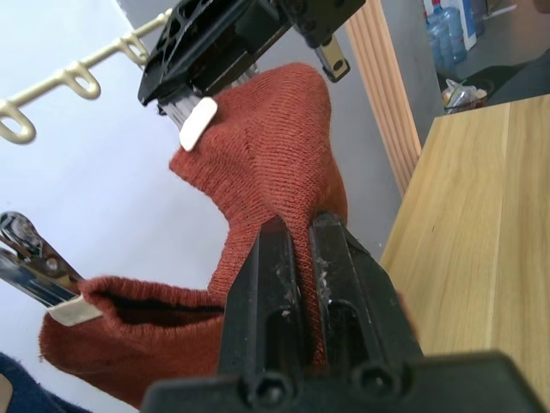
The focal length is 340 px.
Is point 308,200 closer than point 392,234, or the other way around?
point 308,200

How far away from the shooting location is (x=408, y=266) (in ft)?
1.091

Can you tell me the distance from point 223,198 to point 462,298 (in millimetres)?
249

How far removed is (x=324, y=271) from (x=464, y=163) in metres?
0.427

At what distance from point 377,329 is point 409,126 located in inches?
17.78

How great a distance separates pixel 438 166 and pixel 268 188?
40.5 centimetres

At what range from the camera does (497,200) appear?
0.354 metres

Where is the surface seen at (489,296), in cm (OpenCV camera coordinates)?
(17.5, 7.2, 27.4)

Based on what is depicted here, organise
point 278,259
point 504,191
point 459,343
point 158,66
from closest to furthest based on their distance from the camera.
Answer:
1. point 278,259
2. point 158,66
3. point 459,343
4. point 504,191

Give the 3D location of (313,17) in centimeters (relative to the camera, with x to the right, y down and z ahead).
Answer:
(1.5, -7.2, 12.9)

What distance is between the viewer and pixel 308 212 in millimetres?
93

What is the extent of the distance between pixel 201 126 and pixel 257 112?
20 millimetres

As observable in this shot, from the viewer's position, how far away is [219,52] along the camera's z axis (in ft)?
0.465

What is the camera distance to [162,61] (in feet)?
0.508

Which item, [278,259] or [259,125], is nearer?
[278,259]

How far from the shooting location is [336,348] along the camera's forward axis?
0.202 feet

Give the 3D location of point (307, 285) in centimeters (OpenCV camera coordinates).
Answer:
(0.8, 1.8, 8.0)

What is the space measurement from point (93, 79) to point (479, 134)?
46.5 cm

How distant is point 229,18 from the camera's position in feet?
0.437

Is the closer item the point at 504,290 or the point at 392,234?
the point at 504,290

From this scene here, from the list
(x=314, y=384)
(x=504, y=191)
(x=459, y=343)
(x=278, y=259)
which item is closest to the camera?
(x=314, y=384)

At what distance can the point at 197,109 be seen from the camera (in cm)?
12.6

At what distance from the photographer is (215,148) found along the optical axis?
11.5 cm
